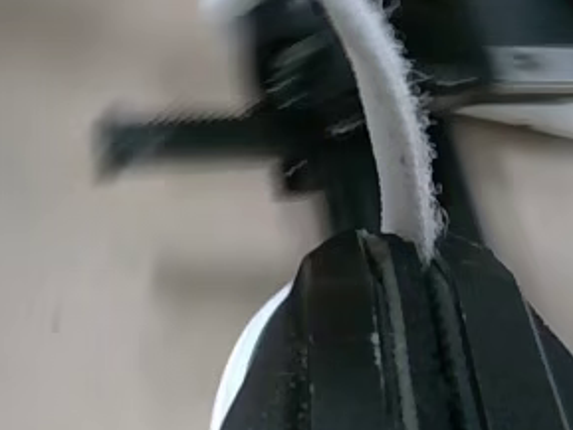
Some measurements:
Prompt: Point (466, 270) — depth? Round it.
Response: roughly 8 cm

Prompt: How far is point (391, 185) beyond point (409, 391) as seen from the camera? Round it.
Response: roughly 2 cm

Prompt: how far away is point (532, 409) from the camera in this shot
Round it.
Response: roughly 6 cm

Prompt: Quick check: how far is point (391, 185) from point (395, 429)? Round it.
Response: roughly 3 cm

Prompt: Checking: how far is point (447, 242) from my camera right now? Round it.
Response: roughly 8 cm

Prompt: what depth is point (405, 284) at
Round it.
Response: roughly 7 cm

Prompt: Need depth of point (395, 429) from the camera. Round it.
Response: roughly 6 cm

